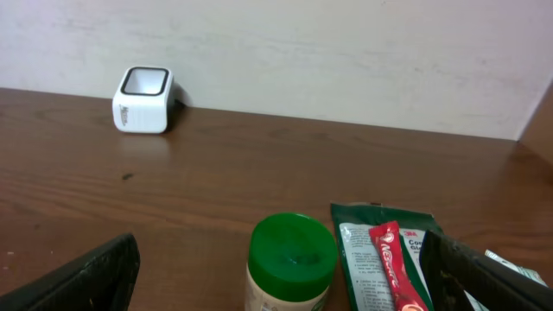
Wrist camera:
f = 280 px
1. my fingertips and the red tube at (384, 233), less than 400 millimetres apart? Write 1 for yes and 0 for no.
1
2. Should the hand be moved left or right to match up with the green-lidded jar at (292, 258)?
right
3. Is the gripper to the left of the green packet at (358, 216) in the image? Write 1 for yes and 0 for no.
1
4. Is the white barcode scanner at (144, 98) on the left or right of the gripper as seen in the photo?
left
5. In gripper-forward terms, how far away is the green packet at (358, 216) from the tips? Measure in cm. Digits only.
21.9
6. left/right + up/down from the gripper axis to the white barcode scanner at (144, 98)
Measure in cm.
left: 21.8 / down: 3.8
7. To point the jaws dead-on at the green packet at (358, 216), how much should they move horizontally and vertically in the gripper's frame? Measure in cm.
right: 10.5 / down: 14.8
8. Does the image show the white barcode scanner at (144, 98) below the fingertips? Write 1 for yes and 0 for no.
0
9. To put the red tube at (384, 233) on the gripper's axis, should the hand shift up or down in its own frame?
down
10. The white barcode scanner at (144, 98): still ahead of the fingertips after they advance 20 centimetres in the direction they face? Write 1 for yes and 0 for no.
1
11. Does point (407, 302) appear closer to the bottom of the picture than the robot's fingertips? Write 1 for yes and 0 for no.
1
